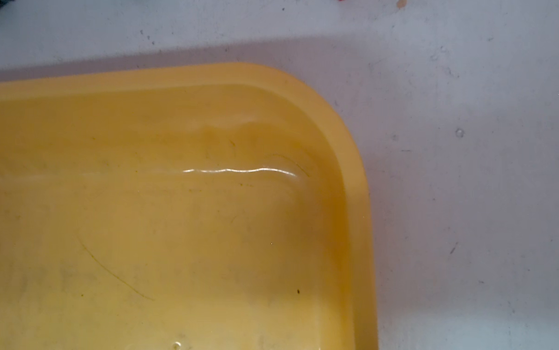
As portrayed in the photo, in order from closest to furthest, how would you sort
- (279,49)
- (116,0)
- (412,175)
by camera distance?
(412,175), (279,49), (116,0)

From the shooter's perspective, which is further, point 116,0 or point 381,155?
point 116,0

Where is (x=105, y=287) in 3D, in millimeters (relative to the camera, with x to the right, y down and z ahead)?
(-110, 67, 199)

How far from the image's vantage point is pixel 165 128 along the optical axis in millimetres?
164

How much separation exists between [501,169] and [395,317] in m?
0.095

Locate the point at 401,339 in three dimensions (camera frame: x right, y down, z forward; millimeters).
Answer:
(67, 84, 156)

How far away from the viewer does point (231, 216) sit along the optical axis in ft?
0.614

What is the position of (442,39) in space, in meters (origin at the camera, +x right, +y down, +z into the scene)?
(0.093, -0.070, 0.179)

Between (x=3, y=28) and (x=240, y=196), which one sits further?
(x=3, y=28)

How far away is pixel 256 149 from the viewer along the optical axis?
0.177m

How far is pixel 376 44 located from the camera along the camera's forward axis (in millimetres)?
187

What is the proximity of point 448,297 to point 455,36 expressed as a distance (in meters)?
0.136

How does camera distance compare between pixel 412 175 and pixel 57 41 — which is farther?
pixel 57 41

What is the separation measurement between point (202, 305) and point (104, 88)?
11.8 cm

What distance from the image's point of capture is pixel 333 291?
16.5cm

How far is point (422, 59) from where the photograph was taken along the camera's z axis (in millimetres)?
180

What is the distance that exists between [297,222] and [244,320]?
6.3cm

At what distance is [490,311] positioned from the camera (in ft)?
0.489

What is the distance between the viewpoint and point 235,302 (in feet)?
0.592

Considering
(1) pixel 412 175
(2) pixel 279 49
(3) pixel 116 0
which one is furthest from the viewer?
(3) pixel 116 0

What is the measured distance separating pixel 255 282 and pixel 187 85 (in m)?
0.107

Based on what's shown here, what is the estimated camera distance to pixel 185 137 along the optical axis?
0.173 m
